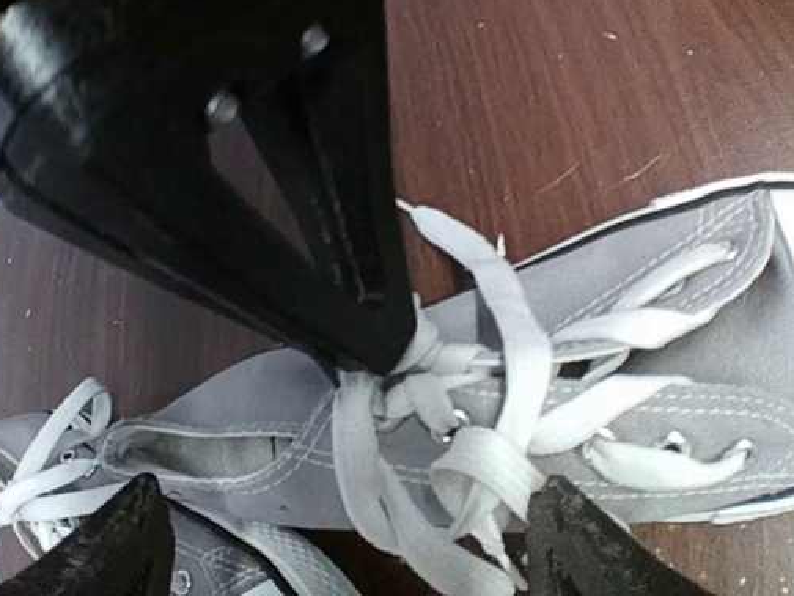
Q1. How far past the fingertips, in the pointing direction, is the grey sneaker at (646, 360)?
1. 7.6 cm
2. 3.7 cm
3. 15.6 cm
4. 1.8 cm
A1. 4

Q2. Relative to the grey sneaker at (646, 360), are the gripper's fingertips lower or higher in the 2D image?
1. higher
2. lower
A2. 2

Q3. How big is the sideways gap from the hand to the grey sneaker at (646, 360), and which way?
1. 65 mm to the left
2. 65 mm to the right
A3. 2

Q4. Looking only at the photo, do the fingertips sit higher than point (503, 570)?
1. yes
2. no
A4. 1

